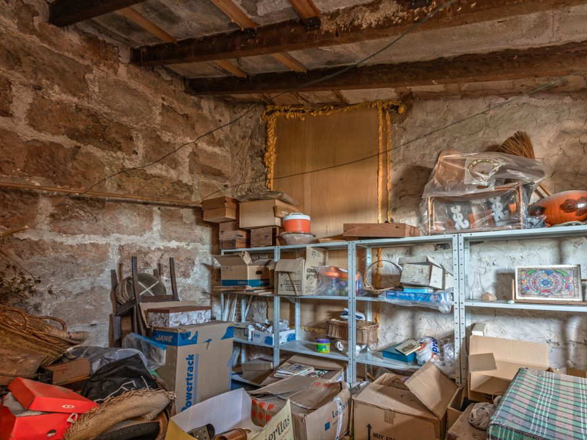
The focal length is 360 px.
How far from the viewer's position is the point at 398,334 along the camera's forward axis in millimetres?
2475

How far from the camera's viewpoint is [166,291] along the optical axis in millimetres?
2757

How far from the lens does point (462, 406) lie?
167 centimetres

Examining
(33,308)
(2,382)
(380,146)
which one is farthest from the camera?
(380,146)

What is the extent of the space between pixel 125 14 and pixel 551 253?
2803 mm

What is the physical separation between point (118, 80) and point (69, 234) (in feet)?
3.85

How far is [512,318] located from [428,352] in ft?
1.72

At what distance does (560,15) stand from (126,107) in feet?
8.69

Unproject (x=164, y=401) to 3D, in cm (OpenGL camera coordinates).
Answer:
(-56, -78, -157)

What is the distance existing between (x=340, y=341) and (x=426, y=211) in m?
1.10

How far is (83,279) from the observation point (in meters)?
2.38

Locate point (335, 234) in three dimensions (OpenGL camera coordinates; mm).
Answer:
(334, -118, -2854)

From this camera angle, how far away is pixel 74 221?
7.72 feet

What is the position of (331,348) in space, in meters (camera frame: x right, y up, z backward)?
(0.27, -0.91, -2.56)

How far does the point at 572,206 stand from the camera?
1.75 m

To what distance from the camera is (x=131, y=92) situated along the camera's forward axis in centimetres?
274

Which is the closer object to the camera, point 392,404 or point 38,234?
point 392,404

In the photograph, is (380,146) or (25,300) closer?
(25,300)

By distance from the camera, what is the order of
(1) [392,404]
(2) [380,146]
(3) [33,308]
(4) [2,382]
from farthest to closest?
(2) [380,146], (3) [33,308], (1) [392,404], (4) [2,382]

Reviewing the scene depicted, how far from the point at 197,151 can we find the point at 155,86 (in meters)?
0.60

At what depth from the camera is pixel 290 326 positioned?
2.96 meters

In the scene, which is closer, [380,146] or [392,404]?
[392,404]

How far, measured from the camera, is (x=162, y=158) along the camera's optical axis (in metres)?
2.92
